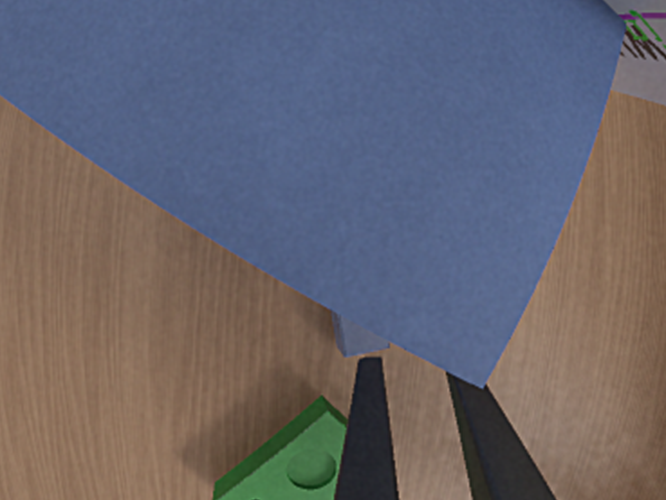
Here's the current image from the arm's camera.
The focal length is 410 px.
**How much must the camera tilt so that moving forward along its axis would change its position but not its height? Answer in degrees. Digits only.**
80

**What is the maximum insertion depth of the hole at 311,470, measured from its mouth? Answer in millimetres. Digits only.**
4

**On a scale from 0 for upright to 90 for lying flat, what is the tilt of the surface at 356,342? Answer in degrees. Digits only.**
89

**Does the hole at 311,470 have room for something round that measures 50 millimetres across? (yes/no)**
No.

